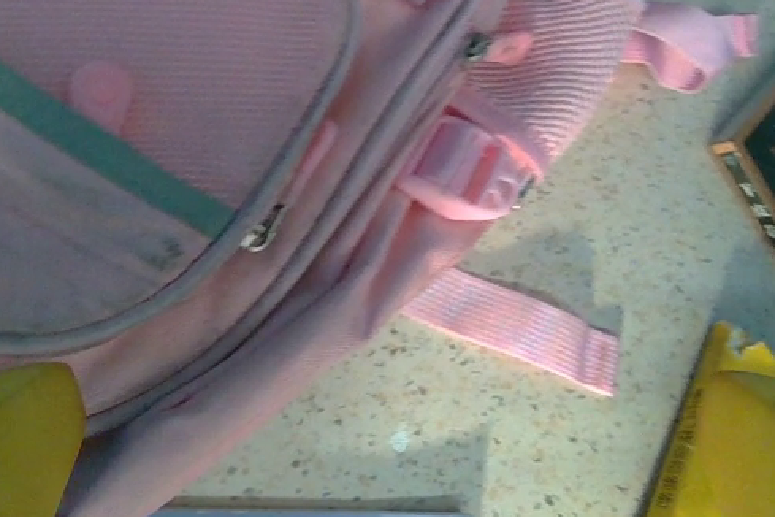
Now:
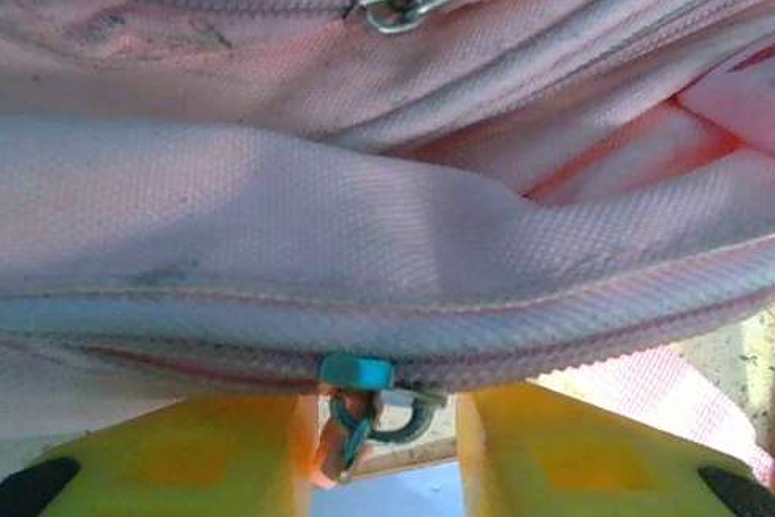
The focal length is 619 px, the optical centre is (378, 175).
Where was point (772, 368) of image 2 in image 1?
[636, 500]
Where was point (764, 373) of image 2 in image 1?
[630, 502]
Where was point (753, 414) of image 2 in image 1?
out of view
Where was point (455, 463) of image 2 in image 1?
out of view
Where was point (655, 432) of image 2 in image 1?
on the gripper
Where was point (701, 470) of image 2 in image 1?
on the gripper
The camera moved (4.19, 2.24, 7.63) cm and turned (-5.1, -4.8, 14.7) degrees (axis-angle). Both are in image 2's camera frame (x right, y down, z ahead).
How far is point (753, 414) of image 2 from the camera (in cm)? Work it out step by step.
In image 1: out of view, so can't triangulate
Depth ≈ 18.3 cm
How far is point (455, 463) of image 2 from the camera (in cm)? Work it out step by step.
In image 1: out of view, so can't triangulate
Depth ≈ 14.9 cm
